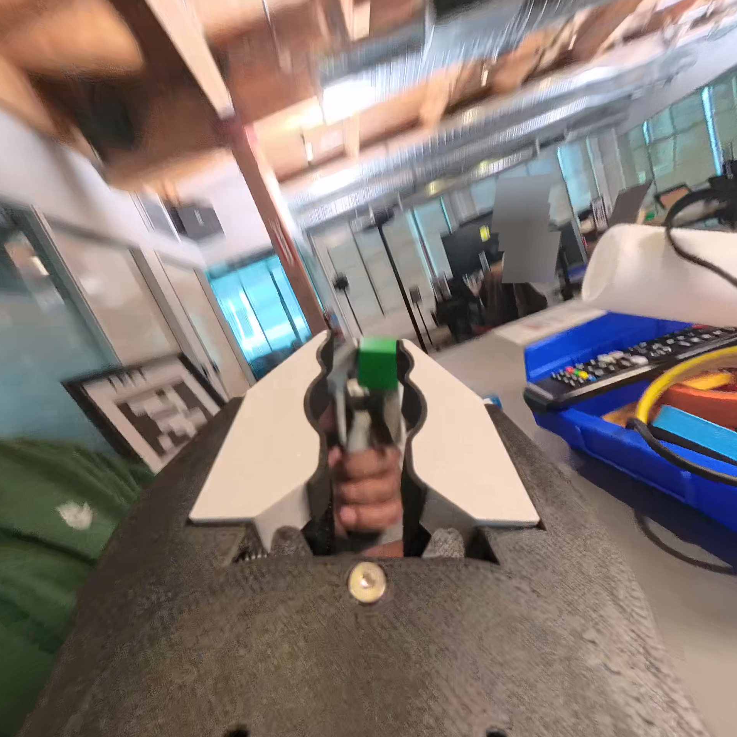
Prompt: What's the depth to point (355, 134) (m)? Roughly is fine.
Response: 4.0

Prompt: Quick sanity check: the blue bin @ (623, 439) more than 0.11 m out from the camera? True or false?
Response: True

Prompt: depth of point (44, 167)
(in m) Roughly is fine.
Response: 2.2

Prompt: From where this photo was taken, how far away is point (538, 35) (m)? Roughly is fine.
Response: 3.6

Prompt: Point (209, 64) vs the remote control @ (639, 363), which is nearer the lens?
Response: remote control @ (639, 363)

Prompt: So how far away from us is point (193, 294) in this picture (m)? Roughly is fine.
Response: 3.8

